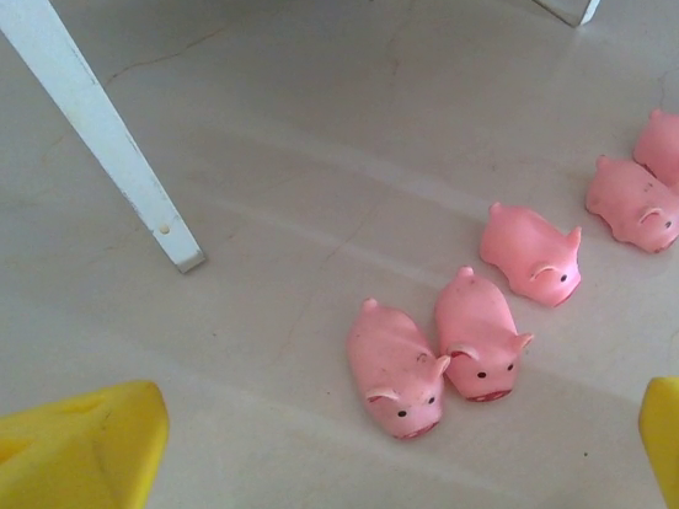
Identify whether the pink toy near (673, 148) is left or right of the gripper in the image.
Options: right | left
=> right
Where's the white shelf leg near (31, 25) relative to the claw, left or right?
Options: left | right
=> left
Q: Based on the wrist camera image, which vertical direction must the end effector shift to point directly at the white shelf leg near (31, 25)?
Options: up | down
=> up
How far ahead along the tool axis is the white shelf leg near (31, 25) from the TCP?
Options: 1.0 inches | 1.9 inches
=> 1.9 inches
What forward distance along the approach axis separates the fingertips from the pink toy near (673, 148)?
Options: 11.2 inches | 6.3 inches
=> 6.3 inches
